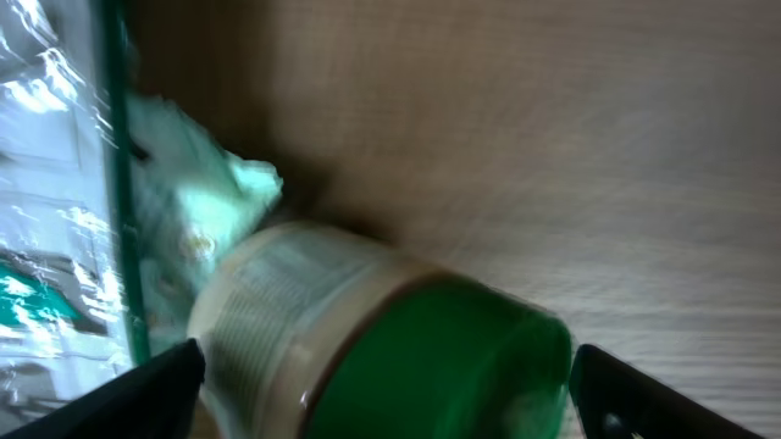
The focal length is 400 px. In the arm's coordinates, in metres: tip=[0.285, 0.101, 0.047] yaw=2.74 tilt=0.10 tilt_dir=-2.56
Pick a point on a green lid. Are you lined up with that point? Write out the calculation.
Green lid: at (452, 372)
Where the gripper would land: (378, 258)
Offset right in the image ≈ 0.011 m
Offset up in the image ≈ 0.015 m (measured parallel to the ground, though from here the point appears below the landing spot)
Image right, in the arm's axes = (cos(yaw), sin(yaw)) = (cos(2.74), sin(2.74)) = (-0.920, 0.391)
Image up, in the arm's axes = (-sin(yaw), cos(yaw)) = (-0.391, -0.920)
Move = offset right * image right + offset up * image up = 0.011 * (-0.920, 0.391) + 0.015 * (-0.391, -0.920) = (-0.016, -0.009) m
New position = tip + move = (0.285, 0.101) + (-0.016, -0.009) = (0.269, 0.092) m
Length of the move = sqrt((-0.016)^2 + (-0.009)^2) = 0.018 m
Lined up (within 0.02 m)? 0.018 < 0.02, so yes
